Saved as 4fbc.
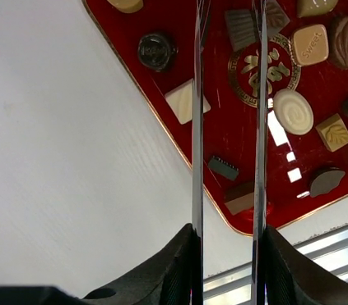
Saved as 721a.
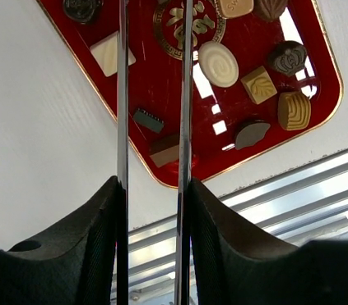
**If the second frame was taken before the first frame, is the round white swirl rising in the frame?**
no

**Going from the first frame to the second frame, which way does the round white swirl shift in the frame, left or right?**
left

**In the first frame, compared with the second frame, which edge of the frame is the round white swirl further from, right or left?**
left

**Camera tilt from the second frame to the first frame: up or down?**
up

